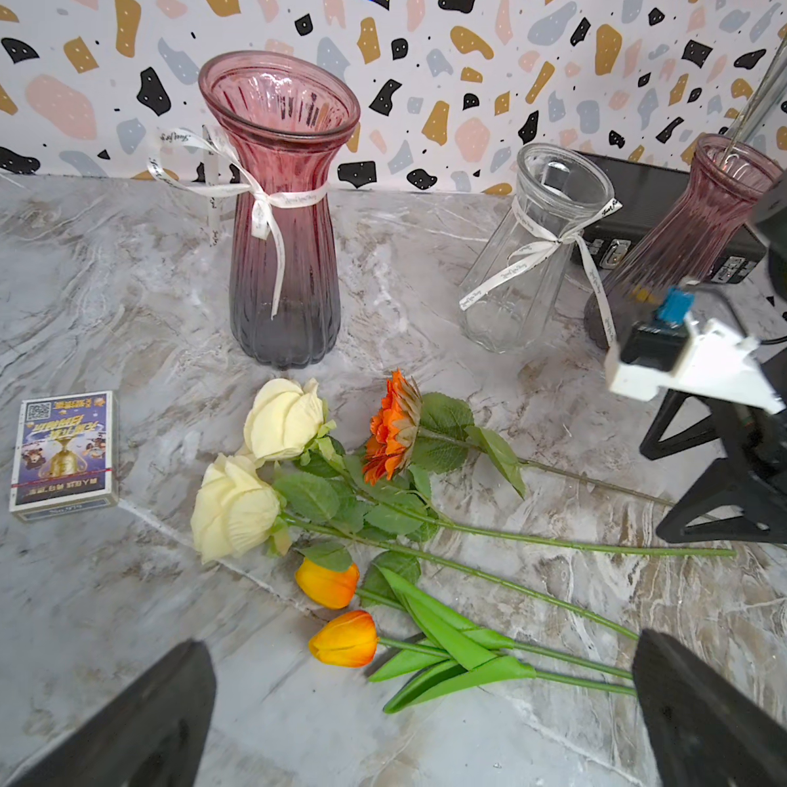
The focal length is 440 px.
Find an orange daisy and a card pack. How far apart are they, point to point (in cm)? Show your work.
Orange daisy: pixel (393, 427), depth ≈ 34.3 cm
Card pack: pixel (65, 449), depth ≈ 32.7 cm
Difference in the image plane ≈ 24.2 cm
Depth difference = 34.3 - 32.7 = 1.6 cm
Straight-line distance = √(difference in the image plane² + depth difference²) = √(24.2² + 1.6²) = 24.3 cm
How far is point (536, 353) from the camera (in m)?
0.521
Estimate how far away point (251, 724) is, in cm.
28.2
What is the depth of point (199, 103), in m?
0.494
